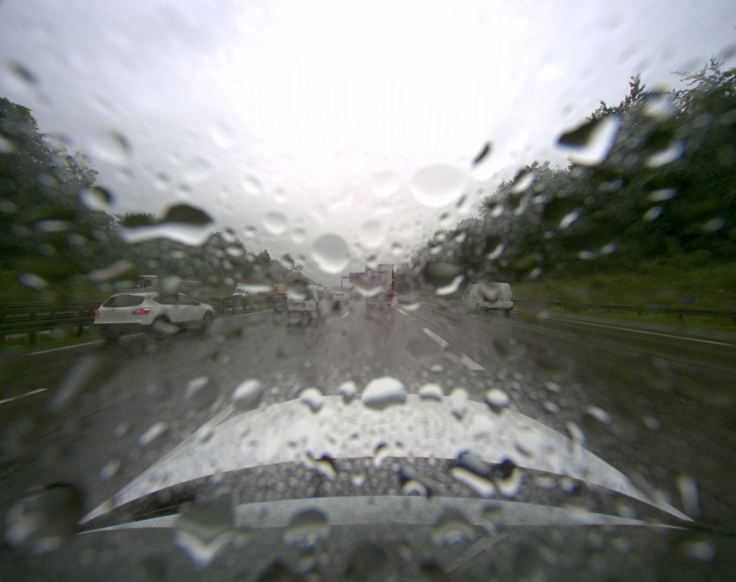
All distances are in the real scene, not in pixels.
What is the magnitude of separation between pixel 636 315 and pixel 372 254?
59.3 ft

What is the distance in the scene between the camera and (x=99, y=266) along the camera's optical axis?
163 feet

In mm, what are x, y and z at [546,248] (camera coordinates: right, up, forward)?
(26646, 6219, 42304)

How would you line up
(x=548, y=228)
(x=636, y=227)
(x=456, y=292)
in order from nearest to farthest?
(x=636, y=227), (x=548, y=228), (x=456, y=292)

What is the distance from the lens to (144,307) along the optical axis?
8665mm

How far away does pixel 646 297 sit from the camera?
1660 cm

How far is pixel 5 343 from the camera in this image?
8.25 metres

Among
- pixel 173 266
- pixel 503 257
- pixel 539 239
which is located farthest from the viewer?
pixel 173 266

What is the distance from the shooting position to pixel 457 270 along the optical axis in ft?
209

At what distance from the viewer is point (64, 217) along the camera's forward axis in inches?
1521

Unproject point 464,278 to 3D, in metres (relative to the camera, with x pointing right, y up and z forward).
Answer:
(22.61, 2.70, 67.85)

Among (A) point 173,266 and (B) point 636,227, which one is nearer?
(B) point 636,227

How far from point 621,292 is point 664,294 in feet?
9.37

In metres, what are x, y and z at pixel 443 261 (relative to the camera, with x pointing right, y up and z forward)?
(16.93, 6.78, 66.78)

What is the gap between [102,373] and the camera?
318 inches

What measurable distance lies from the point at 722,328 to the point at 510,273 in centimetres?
3912

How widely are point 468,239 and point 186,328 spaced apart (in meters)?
60.7

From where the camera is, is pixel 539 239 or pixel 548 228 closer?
pixel 548 228

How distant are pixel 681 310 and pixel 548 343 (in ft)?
36.6

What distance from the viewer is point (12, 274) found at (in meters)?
31.5

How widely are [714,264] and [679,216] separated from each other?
12.5ft

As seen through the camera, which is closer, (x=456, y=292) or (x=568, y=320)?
(x=568, y=320)

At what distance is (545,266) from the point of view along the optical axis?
3653 cm
